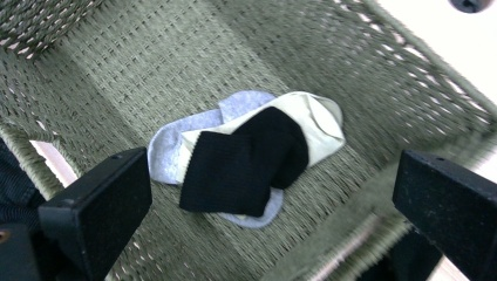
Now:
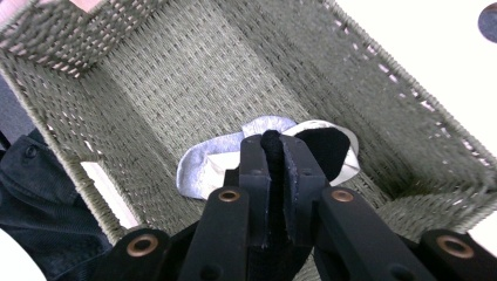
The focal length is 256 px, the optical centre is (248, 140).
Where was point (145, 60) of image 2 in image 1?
[111, 39]
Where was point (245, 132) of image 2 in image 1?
[222, 108]
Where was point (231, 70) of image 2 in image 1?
[205, 47]
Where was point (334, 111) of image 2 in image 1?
[315, 84]
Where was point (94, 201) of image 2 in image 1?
[43, 179]
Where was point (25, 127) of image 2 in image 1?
out of view
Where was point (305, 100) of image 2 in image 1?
[284, 73]
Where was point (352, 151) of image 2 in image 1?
[335, 122]
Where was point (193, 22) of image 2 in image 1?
out of view
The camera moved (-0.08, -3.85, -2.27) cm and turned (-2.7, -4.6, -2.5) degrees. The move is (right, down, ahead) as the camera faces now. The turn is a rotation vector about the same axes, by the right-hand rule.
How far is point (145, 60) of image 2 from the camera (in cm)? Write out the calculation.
In image 1: (111, 39)
Lens distortion: small
With the camera's turn undone = (111, 39) rotated by (2.7, 4.6, 2.5) degrees = (139, 24)
Shift in y = 24 − 60 = -36 px
Pixels from centre = 24 − 140 = -116 px
Depth = (focal length × move down − pixels from centre × move ahead) ÷ shift = (256 × (-3.85) − (-116) × (-2.27)) ÷ (-36) = (-985.6 − 263.32) ÷ (-36) = -1248.92 ÷ (-36) = 34.7 cm
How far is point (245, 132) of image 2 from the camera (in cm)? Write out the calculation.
In image 1: (222, 108)
Lens distortion: small
With the camera's turn undone = (222, 108) rotated by (2.7, 4.6, 2.5) degrees = (244, 95)
Shift in y = 95 − 132 = -37 px
Pixels from centre = 95 − 140 = -45 px
Depth = (focal length × move down − pixels from centre × move ahead) ÷ shift = (256 × (-3.85) − (-45) × (-2.27)) ÷ (-37) = (-985.6 − 102.15) ÷ (-37) = -1087.75 ÷ (-37) = 29.4 cm
